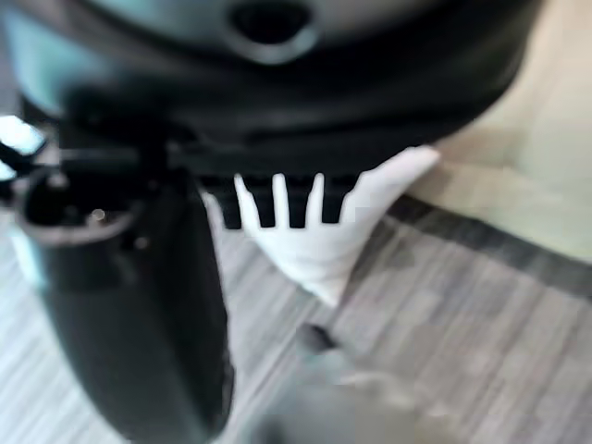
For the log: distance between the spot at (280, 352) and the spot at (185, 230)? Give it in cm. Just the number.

60.2

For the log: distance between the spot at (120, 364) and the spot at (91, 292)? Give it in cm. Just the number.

2.8

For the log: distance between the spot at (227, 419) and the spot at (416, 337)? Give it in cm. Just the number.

48.9

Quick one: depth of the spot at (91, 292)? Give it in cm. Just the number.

6.9

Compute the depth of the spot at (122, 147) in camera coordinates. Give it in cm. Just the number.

6.6

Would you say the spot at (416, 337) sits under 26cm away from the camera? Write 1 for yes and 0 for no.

0

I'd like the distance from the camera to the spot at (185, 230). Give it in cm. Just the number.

8.3

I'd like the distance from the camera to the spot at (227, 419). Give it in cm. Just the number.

12.7

